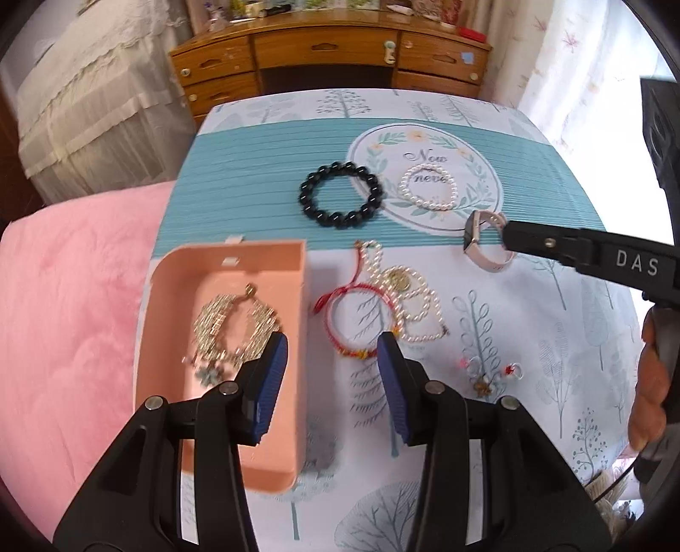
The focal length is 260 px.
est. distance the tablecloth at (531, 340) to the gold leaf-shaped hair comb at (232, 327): 11.2 in
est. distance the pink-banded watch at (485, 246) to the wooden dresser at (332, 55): 34.3 in
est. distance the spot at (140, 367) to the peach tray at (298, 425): 5.1 in
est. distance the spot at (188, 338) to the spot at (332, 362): 5.1 in
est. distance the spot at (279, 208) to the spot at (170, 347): 7.0 in
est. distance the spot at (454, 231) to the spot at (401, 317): 4.5 in
